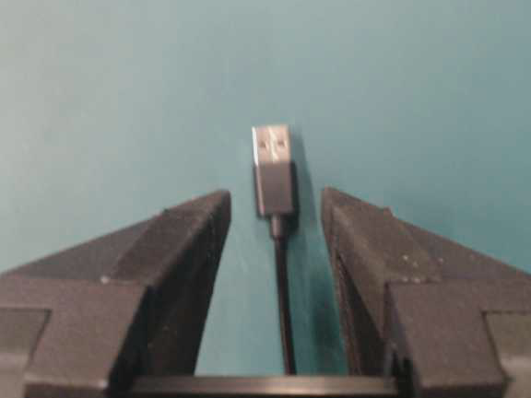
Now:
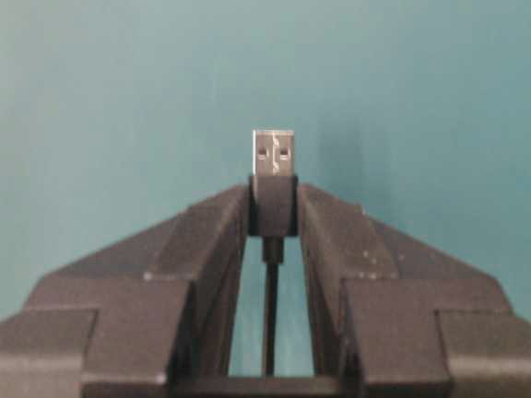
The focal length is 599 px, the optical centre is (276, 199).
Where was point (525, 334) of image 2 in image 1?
on the gripper
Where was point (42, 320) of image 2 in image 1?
on the gripper
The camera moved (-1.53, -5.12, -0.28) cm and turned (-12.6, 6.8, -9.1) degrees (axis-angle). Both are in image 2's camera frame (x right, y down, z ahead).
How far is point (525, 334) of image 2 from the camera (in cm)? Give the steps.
Same point in image 1: it moves with the camera, so can't triangulate
Depth by eye ~ 7.3 cm
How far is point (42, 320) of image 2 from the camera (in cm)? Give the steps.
Same point in image 1: it moves with the camera, so can't triangulate
Depth by eye ~ 7.3 cm
